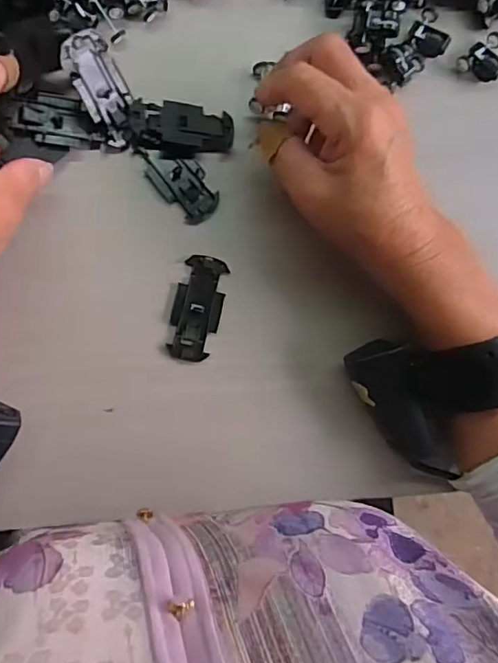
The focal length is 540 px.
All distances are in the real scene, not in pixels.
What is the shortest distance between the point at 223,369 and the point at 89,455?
0.315 feet

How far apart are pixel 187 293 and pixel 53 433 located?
11.6cm

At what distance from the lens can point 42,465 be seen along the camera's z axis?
1.020 feet

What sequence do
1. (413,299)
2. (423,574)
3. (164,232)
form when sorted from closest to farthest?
(423,574) < (413,299) < (164,232)

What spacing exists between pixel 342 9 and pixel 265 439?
0.930 feet

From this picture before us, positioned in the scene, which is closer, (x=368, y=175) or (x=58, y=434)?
(x=368, y=175)

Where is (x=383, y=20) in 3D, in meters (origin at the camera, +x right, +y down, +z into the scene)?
(0.082, -0.192, 0.335)

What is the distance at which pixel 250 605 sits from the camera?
8.76 inches

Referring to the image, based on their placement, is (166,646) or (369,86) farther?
(369,86)

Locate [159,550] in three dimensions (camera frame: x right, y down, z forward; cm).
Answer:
(-4.2, 10.0, 25.1)

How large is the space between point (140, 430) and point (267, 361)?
3.52 inches

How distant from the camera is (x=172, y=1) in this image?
332 millimetres

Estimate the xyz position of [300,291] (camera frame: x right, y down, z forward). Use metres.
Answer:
(0.032, -0.026, 0.351)

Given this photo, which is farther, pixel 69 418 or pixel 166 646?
pixel 69 418

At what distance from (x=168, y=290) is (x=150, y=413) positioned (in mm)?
77

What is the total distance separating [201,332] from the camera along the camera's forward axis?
334 millimetres

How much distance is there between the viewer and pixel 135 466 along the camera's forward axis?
32.9 centimetres

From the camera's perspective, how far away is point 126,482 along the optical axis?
0.326m

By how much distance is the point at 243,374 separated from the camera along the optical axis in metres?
0.341

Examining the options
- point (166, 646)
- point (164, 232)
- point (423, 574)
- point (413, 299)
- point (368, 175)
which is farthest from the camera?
point (164, 232)

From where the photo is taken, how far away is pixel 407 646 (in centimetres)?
21.2

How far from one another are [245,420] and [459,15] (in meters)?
0.303

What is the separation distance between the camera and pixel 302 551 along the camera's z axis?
0.247 meters
